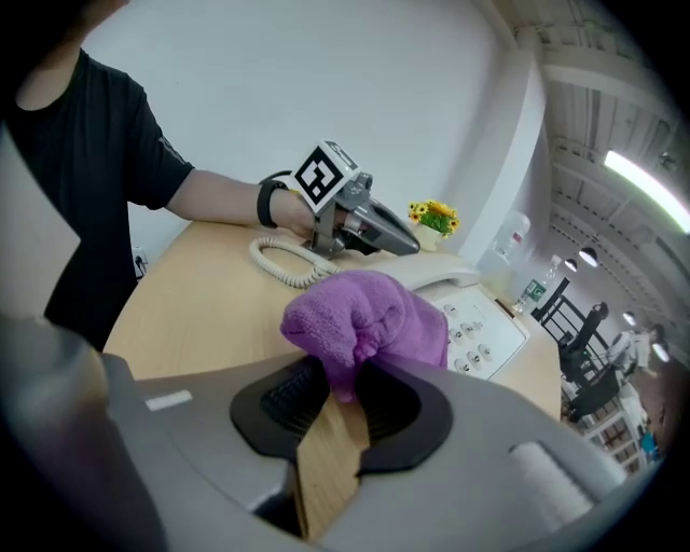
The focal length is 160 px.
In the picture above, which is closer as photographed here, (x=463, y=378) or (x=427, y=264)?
(x=463, y=378)

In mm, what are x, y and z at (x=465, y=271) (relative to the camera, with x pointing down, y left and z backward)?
(-2, -153, -183)

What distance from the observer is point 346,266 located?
10.60 inches

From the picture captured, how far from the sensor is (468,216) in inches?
37.93

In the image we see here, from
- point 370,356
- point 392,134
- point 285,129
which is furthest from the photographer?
point 392,134

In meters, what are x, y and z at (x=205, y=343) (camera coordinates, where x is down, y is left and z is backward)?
(0.057, 0.115, -0.101)

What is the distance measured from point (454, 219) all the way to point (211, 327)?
0.66 metres

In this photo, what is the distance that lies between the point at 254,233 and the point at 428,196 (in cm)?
112.4

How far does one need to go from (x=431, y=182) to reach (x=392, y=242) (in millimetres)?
1046

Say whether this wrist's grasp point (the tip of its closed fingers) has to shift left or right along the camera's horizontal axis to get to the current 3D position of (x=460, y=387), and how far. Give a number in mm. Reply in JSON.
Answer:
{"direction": "right", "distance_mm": 55}

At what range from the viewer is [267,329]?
0.14 metres

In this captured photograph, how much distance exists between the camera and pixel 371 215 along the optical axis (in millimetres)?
206

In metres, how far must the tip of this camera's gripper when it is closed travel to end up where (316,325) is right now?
0.04

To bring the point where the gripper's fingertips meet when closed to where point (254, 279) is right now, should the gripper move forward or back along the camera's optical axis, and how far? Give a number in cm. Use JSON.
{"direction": "forward", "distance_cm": 7.3}

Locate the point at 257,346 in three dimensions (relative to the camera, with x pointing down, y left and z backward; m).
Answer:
(0.062, 0.074, -0.119)

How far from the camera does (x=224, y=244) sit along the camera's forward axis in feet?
0.70

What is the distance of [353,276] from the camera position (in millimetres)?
101

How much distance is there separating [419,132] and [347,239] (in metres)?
0.97

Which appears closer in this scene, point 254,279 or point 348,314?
point 348,314

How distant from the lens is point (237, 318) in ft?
0.43

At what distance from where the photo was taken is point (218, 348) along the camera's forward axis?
0.340 feet

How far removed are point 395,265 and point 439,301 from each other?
0.07m

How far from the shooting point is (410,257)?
186 mm

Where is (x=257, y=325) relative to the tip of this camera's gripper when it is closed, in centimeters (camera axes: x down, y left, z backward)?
(-0.5, 7.5, -2.9)

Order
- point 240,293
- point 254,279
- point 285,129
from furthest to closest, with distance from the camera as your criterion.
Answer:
point 285,129 > point 254,279 > point 240,293

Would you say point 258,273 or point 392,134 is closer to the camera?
point 258,273

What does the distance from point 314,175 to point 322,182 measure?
16mm
